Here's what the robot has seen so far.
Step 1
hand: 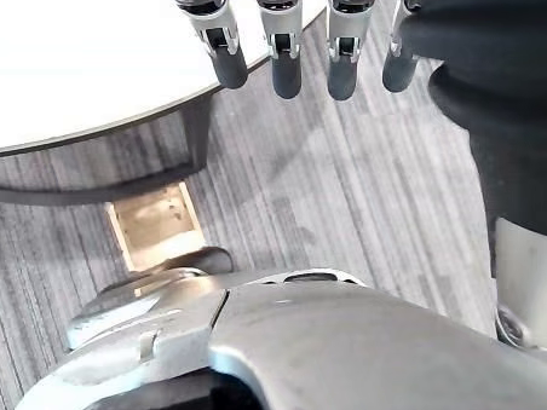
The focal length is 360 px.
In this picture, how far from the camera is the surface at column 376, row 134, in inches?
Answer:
27.2
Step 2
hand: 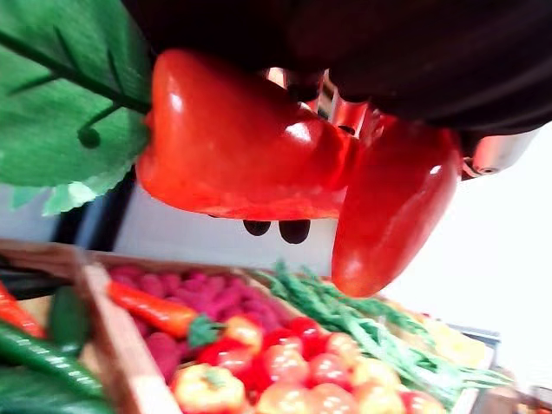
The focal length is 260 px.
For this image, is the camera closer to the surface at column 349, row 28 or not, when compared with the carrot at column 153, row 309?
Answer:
Yes.
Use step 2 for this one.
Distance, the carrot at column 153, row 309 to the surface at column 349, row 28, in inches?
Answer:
13.5
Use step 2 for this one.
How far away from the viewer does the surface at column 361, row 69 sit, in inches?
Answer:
2.4
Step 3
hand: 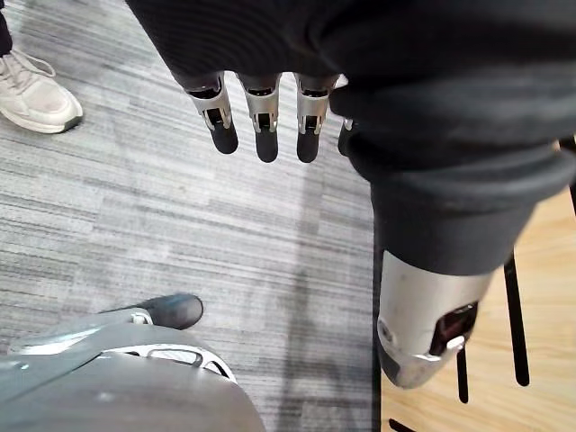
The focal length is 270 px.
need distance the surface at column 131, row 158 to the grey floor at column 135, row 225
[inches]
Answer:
6.0
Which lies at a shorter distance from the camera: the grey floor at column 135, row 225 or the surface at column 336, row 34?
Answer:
surface at column 336, row 34
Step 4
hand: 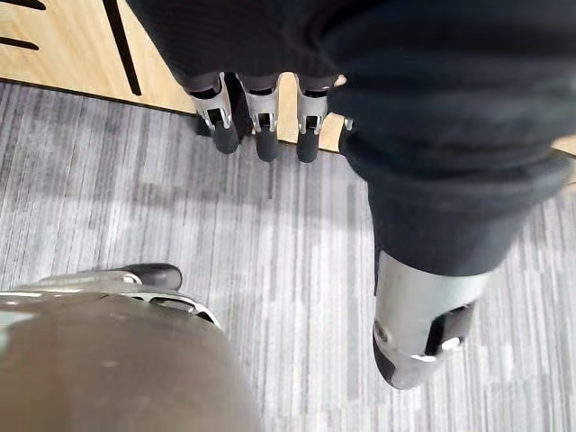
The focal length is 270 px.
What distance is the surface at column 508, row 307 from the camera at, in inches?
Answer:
33.7
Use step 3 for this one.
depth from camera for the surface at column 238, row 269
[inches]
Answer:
23.7
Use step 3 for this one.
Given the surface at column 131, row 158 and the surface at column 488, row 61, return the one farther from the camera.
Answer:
surface at column 131, row 158
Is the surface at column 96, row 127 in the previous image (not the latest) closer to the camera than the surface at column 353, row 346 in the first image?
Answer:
No.
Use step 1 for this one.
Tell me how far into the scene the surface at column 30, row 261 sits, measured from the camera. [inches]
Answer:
24.6
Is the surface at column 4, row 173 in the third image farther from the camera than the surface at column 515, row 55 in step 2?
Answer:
Yes.
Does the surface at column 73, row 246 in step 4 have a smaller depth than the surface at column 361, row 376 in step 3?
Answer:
Yes.
